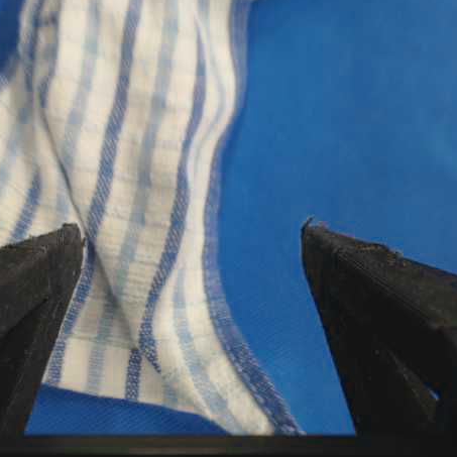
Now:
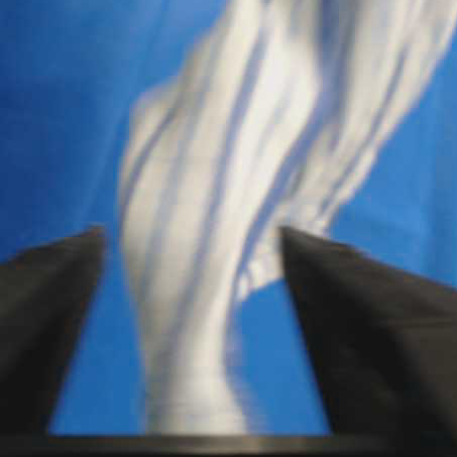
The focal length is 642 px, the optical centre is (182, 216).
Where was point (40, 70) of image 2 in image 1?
out of view
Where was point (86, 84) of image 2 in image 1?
out of view
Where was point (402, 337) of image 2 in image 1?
on the gripper
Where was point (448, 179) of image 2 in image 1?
out of view
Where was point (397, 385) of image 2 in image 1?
on the gripper
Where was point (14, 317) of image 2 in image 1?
on the gripper
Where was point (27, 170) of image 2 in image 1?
out of view
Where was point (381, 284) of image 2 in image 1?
on the gripper
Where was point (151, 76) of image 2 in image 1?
out of view
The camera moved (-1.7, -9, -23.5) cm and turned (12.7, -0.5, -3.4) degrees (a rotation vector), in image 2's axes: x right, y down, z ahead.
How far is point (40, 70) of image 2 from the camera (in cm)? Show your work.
Same point in image 1: out of view, so can't triangulate
Estimated depth ≈ 60.7 cm
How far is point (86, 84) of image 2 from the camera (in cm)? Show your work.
Same point in image 1: out of view, so can't triangulate
Estimated depth ≈ 60.1 cm
